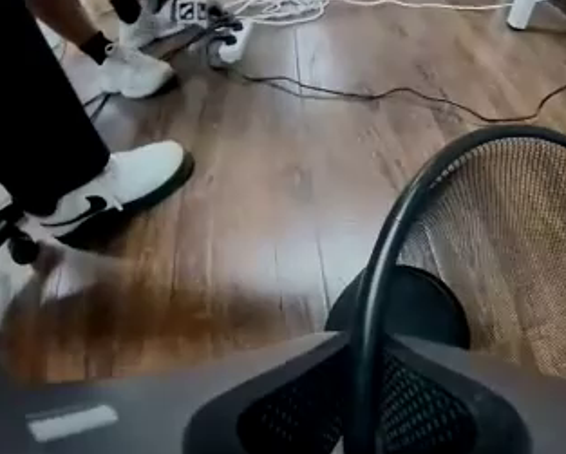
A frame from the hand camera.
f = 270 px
What depth would a depth sensor at the camera report for the surface at <483, 33>?
Options: 55.3 cm | 113.5 cm
55.3 cm
the depth at the surface at <308, 26>?
Options: 99.0 cm | 69.1 cm
69.1 cm
How much distance separates the camera from the surface at <471, 4>?
Options: 64.8 cm | 97.1 cm | 145.5 cm
64.8 cm
The surface at <270, 8> vs the surface at <411, 257>: is the first one nearer the camera?
Options: No | Yes
No
From this vantage point, how far off is the surface at <207, 80>?
Options: 65.2 cm | 42.9 cm | 28.2 cm | 18.6 cm
65.2 cm
how far is it the surface at <411, 257> to the surface at <471, 4>
Options: 104.0 cm | 172.4 cm | 62.7 cm | 37.8 cm
104.0 cm
